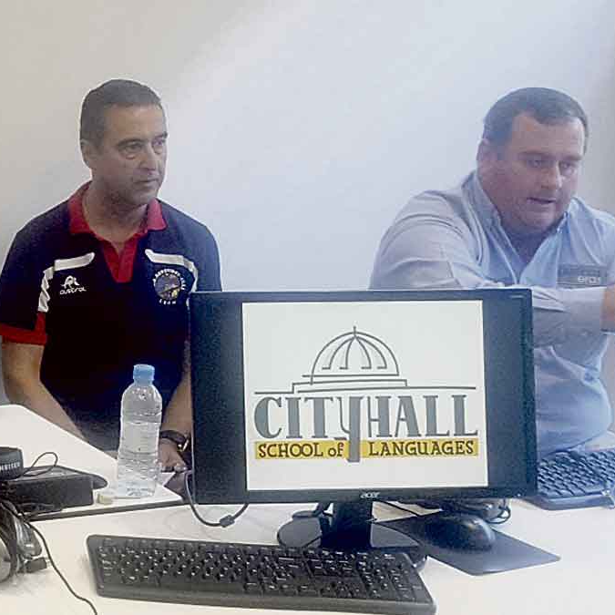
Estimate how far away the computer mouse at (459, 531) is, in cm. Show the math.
Edges: (423, 527), (496, 535)
Physical size: about 11.4 cm
Size in pixels = sqrt((496 - 423)^2 + (535 - 527)^2) = 73 px
Focal length: about 1060 px
Depth = focal length * physical size / size in pixels = 1060 * 11.4 / 73 = 165.5 cm
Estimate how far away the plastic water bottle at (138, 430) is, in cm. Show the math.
Edges: (144, 364), (136, 498)
Physical size: about 25.2 cm
Size in pixels = sqrt((144 - 136)^2 + (498 - 364)^2) = 134 px
Depth = focal length * physical size / size in pixels = 1060 * 25.2 / 134 = 199.3 cm
